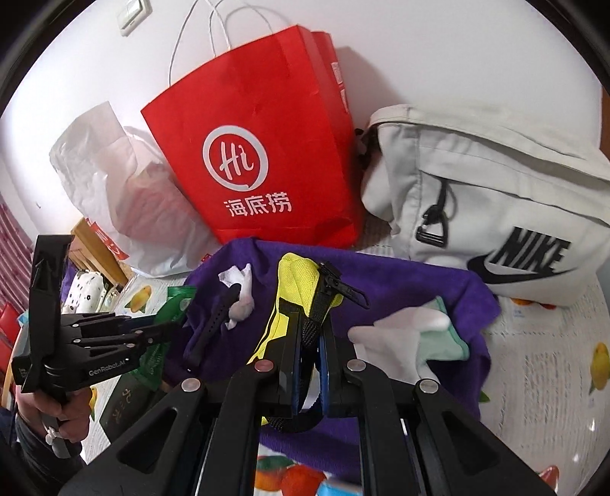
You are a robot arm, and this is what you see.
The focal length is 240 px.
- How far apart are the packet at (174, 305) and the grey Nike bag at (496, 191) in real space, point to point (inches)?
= 13.0
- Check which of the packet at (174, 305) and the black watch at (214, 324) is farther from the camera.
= black watch
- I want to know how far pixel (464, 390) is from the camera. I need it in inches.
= 5.3
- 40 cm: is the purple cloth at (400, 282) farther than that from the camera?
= Nope.
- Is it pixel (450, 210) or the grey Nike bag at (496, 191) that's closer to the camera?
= grey Nike bag at (496, 191)
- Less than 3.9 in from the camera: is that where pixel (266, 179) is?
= Nope.
